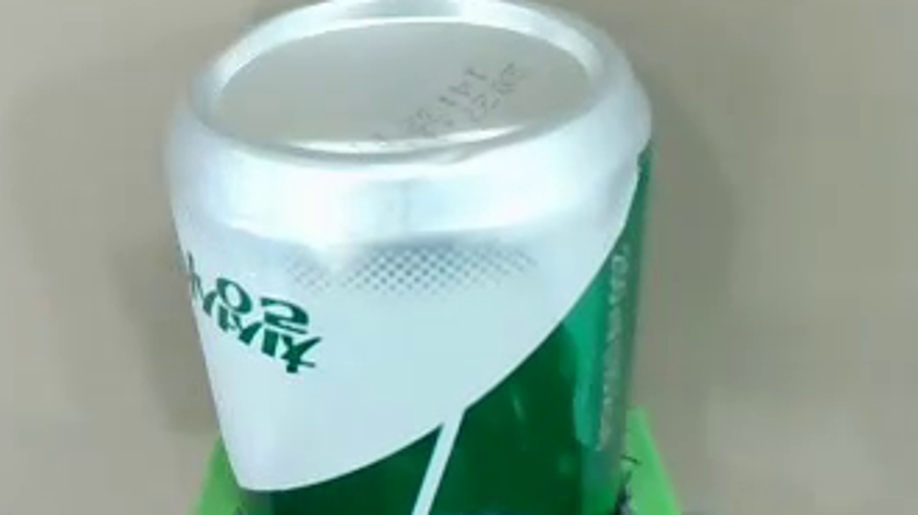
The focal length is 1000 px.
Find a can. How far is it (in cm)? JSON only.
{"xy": [407, 171], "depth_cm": 8.8}
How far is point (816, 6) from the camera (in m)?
0.132
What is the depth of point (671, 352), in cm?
16.2
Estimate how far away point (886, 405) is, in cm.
16.8
